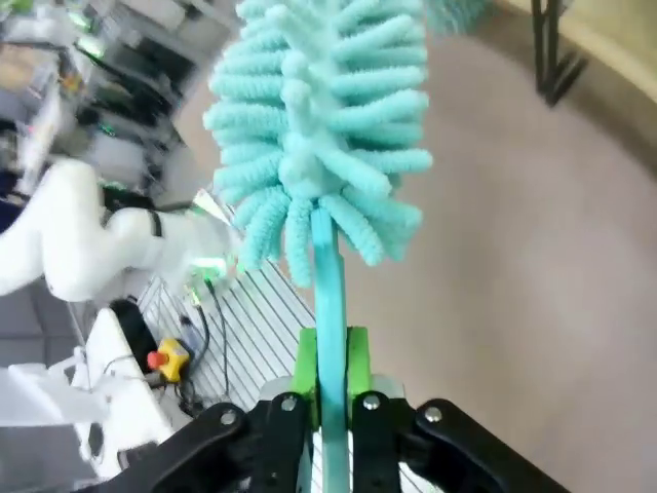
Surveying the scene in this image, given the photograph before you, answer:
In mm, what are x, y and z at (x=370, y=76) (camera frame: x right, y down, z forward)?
(12, -50, 95)

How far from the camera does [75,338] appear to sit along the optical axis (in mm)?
2751

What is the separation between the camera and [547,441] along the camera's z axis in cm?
35.4

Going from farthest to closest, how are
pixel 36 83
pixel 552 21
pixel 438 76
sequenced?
pixel 36 83 > pixel 438 76 > pixel 552 21

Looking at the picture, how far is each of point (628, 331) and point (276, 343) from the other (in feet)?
1.999

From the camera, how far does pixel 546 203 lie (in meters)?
0.382

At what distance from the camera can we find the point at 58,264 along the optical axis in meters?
0.475

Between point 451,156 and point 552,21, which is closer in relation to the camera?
point 552,21

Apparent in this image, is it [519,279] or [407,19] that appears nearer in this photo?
[407,19]

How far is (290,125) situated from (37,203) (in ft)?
2.133

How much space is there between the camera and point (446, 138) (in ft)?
1.477

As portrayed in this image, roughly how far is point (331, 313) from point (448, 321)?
35.6 cm

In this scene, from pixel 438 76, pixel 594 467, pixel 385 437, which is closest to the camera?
pixel 385 437

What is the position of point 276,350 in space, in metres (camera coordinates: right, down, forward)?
(-0.104, 0.192, 0.721)

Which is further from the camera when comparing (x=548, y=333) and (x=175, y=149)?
(x=175, y=149)

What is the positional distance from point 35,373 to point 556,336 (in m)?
1.204

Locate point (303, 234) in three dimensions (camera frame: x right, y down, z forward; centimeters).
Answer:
(-0.7, -0.6, 10.5)

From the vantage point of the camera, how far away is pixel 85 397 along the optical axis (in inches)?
28.83

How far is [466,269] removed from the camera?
0.427m

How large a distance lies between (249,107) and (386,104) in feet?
0.133

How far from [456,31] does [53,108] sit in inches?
81.42

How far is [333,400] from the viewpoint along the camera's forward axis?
0.116m

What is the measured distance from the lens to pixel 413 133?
4.03 inches
